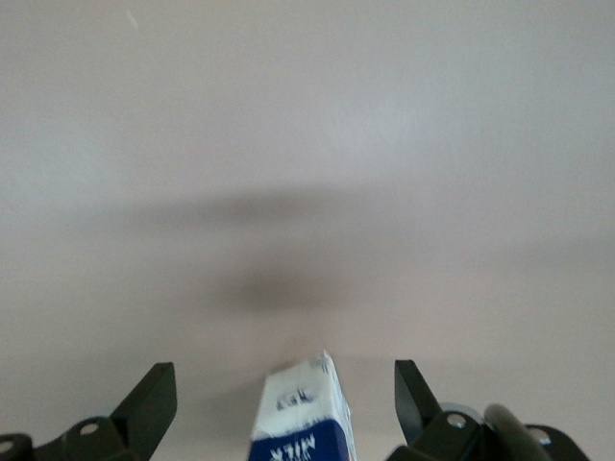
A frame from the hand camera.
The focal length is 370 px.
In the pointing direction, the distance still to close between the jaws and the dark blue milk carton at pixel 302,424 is 11.4 cm.
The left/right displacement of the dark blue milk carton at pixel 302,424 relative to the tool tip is 0.6 cm to the right.
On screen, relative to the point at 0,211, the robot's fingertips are lower.
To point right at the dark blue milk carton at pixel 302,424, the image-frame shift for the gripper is down.
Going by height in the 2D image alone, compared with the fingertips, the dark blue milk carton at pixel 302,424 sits lower.
